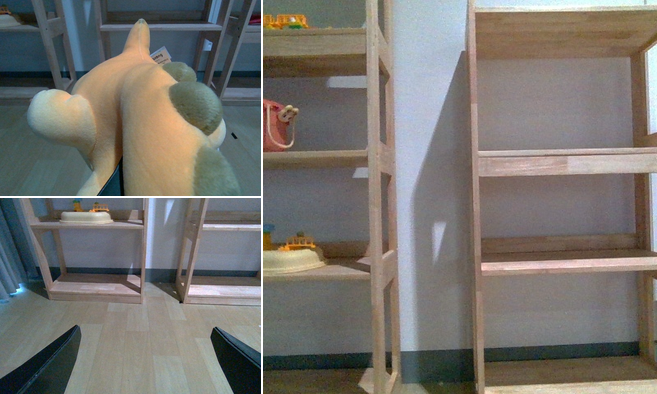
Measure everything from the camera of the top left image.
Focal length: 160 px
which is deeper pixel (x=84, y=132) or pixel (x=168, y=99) pixel (x=84, y=132)
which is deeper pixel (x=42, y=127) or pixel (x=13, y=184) pixel (x=13, y=184)
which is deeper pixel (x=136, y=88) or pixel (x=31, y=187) pixel (x=31, y=187)
